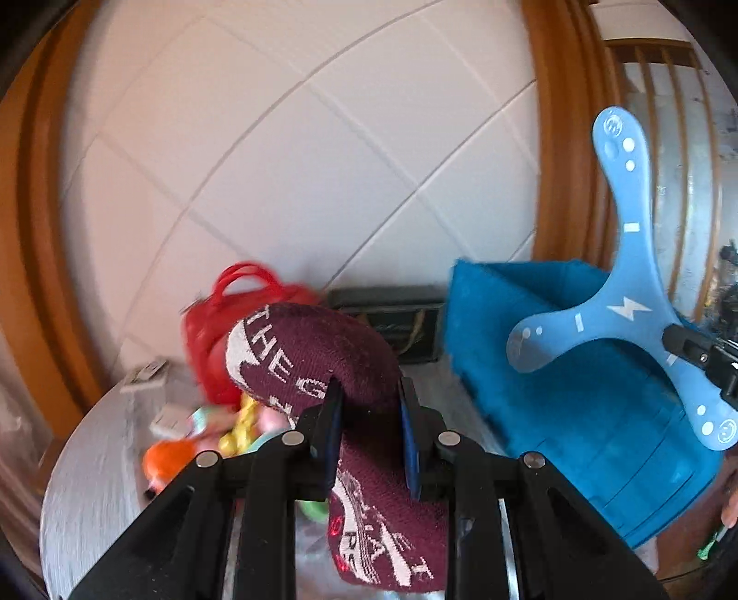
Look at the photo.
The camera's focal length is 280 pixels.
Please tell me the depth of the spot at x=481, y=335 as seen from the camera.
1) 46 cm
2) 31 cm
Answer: 1)
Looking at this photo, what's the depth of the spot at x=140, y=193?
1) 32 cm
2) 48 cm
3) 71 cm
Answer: 2)
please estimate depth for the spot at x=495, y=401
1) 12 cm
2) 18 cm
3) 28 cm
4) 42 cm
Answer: 4)
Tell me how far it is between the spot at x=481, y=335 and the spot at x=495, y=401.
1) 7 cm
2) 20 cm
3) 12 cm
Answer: 3)
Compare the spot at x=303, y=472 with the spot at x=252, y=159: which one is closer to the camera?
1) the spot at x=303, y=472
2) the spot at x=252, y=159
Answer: 1)
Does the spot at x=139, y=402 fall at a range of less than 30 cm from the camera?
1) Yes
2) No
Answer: 2)
